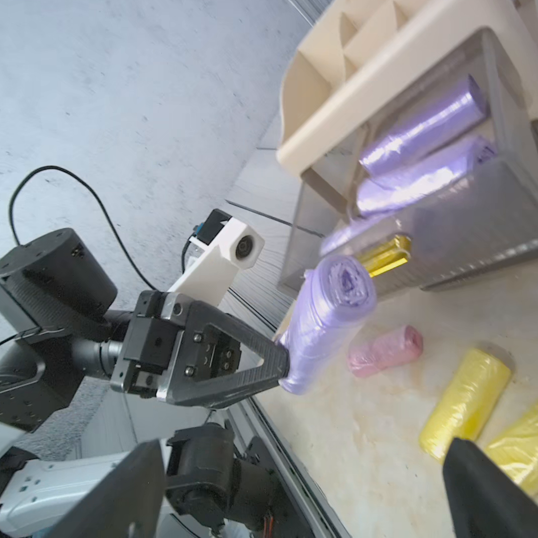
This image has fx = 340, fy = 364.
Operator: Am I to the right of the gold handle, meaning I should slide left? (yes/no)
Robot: No.
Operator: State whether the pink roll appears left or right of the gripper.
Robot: Right, as far as I can tell.
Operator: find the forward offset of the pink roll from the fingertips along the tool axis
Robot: 24.5 cm or so.
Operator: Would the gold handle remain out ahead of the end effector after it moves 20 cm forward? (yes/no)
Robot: No.
